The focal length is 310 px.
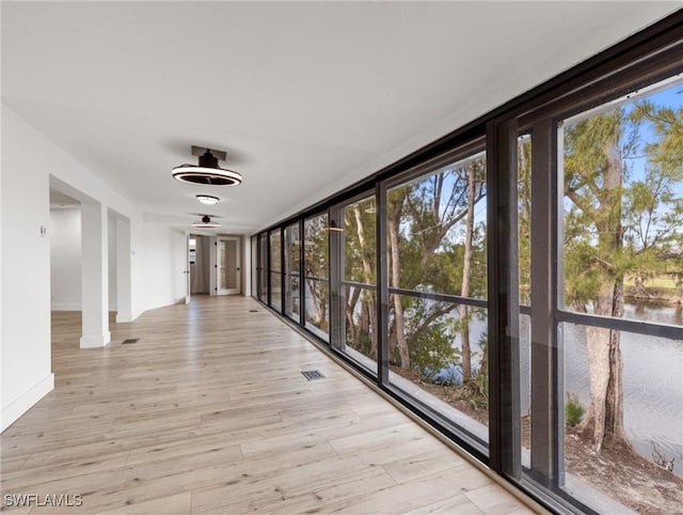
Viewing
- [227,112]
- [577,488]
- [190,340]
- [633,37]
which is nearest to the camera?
[633,37]

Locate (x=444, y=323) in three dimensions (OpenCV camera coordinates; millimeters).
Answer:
(956, 610, 2871)

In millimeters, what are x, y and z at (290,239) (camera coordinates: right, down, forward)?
(-1088, -378, 6633)

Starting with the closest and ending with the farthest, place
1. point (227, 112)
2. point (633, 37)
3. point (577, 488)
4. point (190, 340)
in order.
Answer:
1. point (633, 37)
2. point (577, 488)
3. point (227, 112)
4. point (190, 340)

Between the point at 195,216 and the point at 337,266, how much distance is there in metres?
4.65

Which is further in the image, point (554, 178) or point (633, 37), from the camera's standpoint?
point (554, 178)

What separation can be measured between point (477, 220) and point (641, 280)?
4.12ft

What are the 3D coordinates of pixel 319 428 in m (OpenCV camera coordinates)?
(-0.17, 1.32, 2.38)

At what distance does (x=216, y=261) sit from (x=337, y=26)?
10.8 meters

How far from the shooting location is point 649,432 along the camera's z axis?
4.33 feet

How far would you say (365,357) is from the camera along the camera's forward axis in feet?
12.9

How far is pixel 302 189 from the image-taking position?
4.59 metres

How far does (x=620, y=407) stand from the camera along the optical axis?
141cm

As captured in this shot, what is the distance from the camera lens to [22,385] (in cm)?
249

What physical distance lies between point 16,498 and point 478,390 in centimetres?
294

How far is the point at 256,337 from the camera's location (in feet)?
17.3

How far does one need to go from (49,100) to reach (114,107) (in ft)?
1.32

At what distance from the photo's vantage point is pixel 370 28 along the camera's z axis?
138 cm

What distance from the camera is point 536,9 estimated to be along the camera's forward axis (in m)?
1.27

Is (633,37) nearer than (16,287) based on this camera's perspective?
Yes

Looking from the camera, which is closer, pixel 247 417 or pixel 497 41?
pixel 497 41

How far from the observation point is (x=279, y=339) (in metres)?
5.14

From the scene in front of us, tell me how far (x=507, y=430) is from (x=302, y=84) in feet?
7.75
